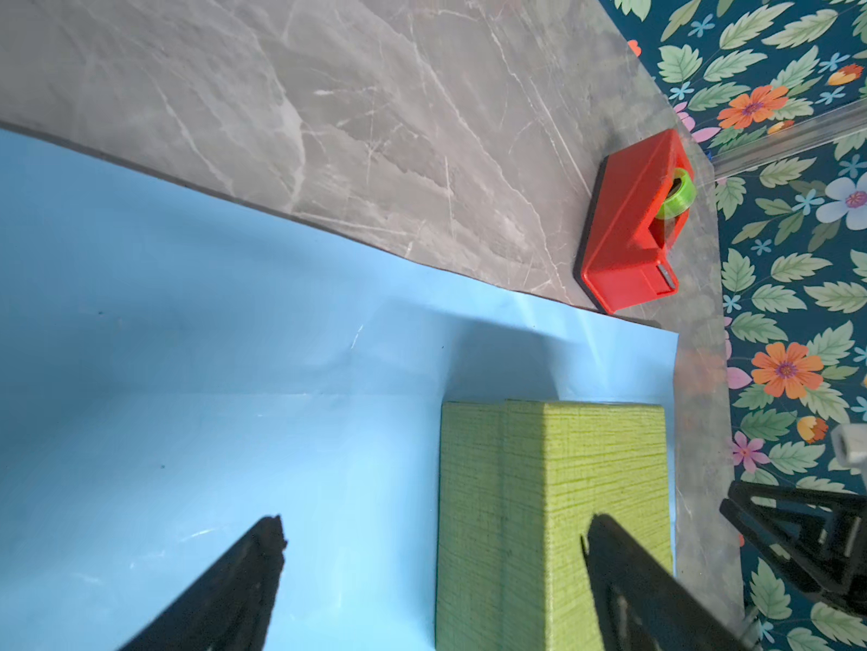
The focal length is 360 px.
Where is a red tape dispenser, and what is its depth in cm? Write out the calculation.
Pixel: (642, 197)
Opposite edges: (620, 309), (653, 135)
Apparent size = √((653 - 620)² + (309 - 135)²) = 177 px
Real size ≈ 15.8 cm
Distance = focal length × real size / apparent size = 360 × 15.8 / 177 = 32.1 cm
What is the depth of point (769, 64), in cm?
52.3
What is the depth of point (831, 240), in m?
0.59
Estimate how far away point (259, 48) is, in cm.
16.9
